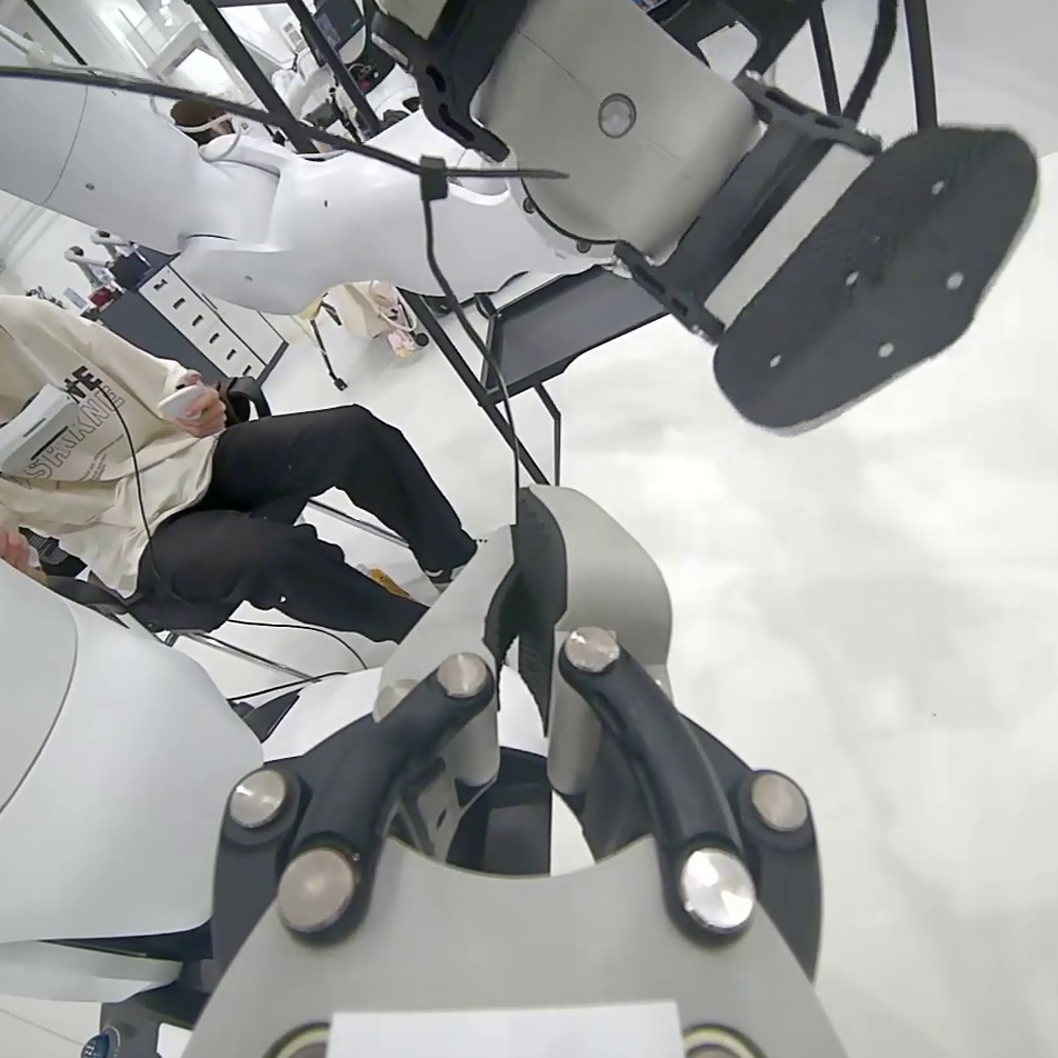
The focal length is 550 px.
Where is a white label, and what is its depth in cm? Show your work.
Pixel: (632, 1044)
Endpoints: (329, 1044), (682, 1044)
Apparent size = 682 - 329 = 353 px
True size: about 3.2 cm
Depth = focal length * true size / apparent size = 550 * 3.2 / 353 = 5.0 cm
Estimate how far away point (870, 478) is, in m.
0.290
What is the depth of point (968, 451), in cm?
27.2
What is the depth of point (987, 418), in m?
0.278
